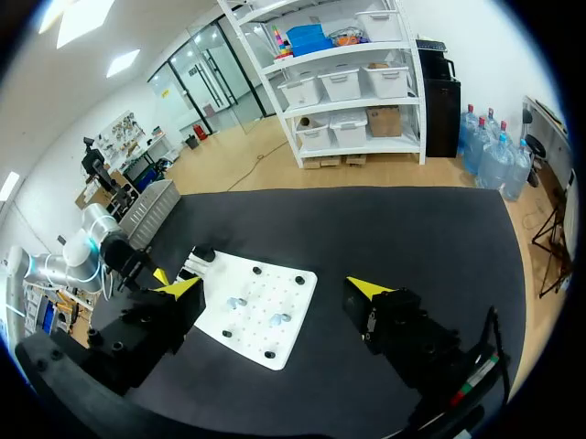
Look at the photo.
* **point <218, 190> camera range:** 213 centimeters
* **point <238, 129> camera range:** 345 centimeters
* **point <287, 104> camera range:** 157 centimeters
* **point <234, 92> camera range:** 306 centimeters
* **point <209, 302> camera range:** 31 centimeters
